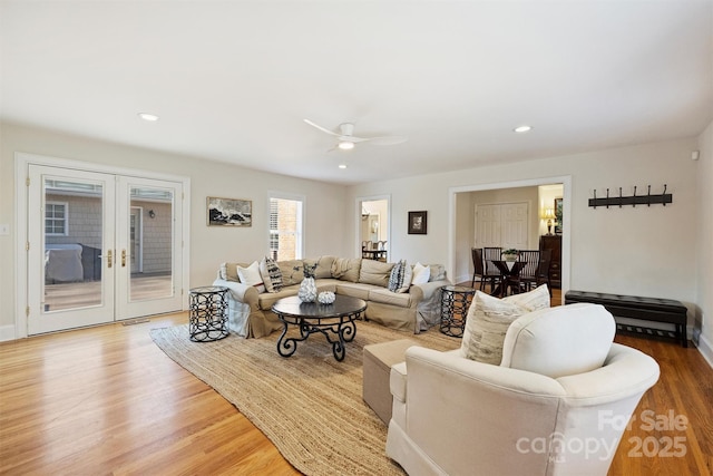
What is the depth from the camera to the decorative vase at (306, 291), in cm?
346.5
